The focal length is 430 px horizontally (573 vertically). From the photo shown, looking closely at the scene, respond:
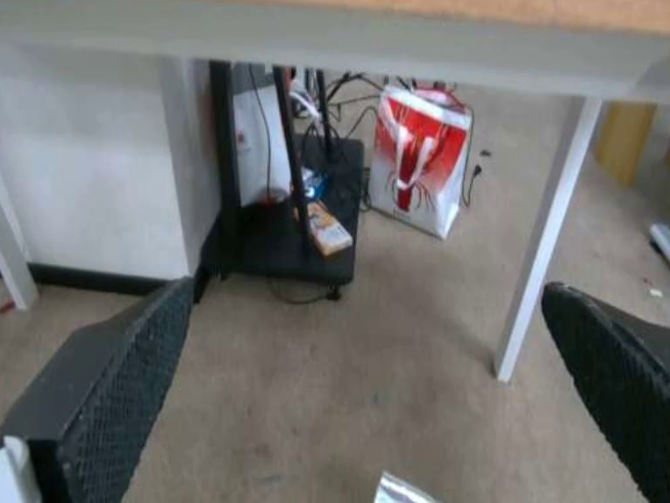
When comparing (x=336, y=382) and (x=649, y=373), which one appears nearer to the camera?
(x=649, y=373)

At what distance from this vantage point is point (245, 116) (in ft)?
3.662

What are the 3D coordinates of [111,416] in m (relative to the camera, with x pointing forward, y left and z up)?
(0.073, 0.039, -0.022)

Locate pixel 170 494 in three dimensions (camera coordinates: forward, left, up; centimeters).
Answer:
(77.3, 30.8, -34.2)

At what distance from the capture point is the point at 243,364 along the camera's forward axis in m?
0.990

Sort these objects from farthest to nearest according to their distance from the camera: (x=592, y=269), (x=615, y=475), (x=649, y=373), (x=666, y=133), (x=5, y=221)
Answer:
(x=666, y=133) > (x=592, y=269) > (x=5, y=221) > (x=615, y=475) > (x=649, y=373)

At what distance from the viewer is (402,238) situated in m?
1.379

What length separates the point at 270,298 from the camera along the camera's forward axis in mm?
1149

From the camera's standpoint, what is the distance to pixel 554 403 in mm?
959

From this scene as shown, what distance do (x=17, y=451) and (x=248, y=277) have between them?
3.803 ft

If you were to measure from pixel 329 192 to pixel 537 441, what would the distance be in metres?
0.791

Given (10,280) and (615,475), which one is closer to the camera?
(615,475)

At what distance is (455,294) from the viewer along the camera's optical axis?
3.951ft

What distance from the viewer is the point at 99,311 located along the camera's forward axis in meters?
1.085

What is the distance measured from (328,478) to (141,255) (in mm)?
639

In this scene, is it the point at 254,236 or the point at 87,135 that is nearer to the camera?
the point at 87,135

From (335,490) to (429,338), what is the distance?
412 millimetres

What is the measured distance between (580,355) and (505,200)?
159.3 cm

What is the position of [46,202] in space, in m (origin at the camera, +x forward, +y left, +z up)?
(1.031, 0.712, 0.090)

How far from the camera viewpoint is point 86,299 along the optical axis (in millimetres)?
1116

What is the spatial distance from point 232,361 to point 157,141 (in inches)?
16.16

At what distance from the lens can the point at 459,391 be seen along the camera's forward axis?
97.1 centimetres

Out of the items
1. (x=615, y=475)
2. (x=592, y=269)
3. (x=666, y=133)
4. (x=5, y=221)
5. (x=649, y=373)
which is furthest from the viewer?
(x=666, y=133)
